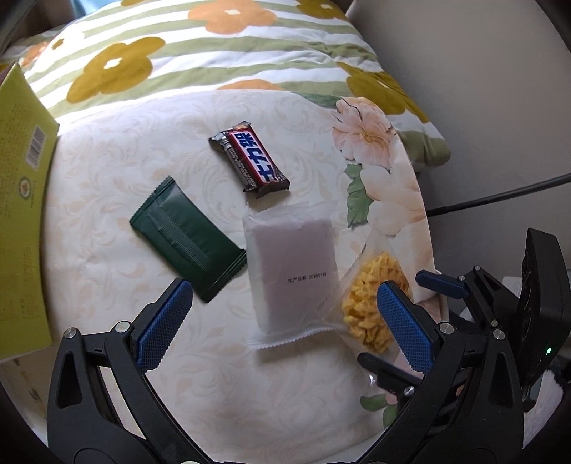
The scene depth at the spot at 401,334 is 8 centimeters.
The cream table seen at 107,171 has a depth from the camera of 15 centimeters.
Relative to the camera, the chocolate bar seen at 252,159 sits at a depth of 17 centimeters.
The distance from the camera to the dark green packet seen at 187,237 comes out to 16 centimeters.
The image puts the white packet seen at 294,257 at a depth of 15 centimeters.
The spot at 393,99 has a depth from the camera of 44 centimeters.
